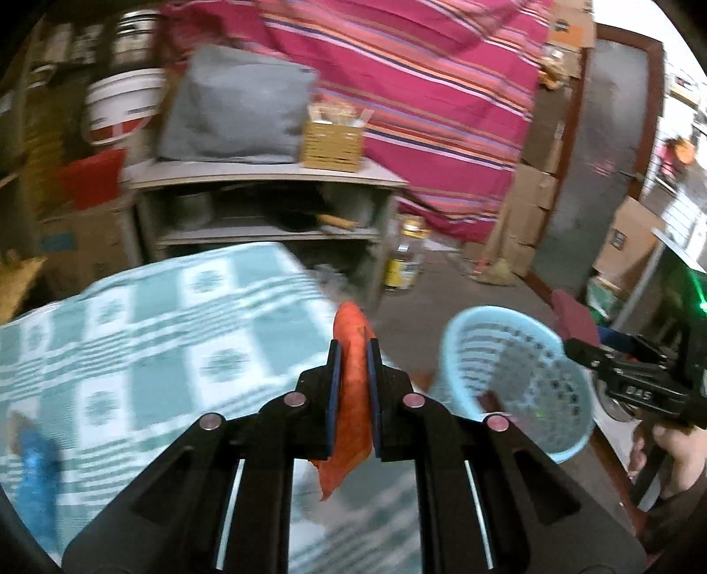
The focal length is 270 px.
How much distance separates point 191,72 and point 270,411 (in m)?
0.858

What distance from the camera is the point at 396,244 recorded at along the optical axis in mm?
1141

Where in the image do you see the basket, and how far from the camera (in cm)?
(522, 375), 38.2 cm

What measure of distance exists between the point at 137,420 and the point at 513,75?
1726 millimetres

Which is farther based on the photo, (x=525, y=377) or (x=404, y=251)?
(x=404, y=251)

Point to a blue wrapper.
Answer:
(36, 459)

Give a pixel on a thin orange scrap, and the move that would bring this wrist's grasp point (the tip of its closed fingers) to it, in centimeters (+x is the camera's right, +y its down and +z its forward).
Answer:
[351, 398], offset (0.0, 0.8, -3.7)

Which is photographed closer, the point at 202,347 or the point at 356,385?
the point at 356,385

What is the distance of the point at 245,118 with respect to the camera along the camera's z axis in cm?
59.2

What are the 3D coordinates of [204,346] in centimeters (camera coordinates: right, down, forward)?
(-16.4, 7.2, 26.3)

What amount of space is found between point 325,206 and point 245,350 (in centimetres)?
60.1

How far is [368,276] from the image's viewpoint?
38.00 inches

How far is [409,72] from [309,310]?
1.050 metres

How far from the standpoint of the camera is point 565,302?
0.212 metres

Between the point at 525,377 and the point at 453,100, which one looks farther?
the point at 453,100

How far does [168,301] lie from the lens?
0.304 m

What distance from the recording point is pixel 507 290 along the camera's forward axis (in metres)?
1.427

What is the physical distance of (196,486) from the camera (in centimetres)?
3.9

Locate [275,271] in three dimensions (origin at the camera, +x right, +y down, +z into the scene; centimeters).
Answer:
(-11.3, -1.4, 38.9)

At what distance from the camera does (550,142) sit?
1154 mm
